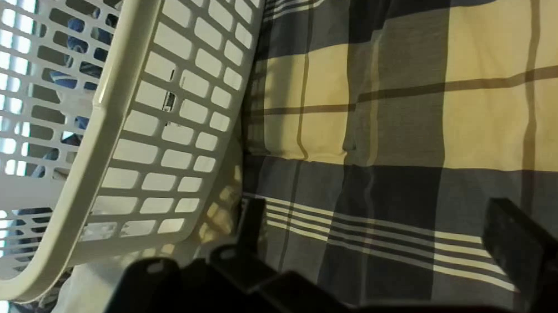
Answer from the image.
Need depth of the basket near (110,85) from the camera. 36.1 centimetres
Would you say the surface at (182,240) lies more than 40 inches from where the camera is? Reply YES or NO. NO
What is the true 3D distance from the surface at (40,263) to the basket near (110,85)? 18.0 centimetres
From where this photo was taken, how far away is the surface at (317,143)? 53.6 centimetres
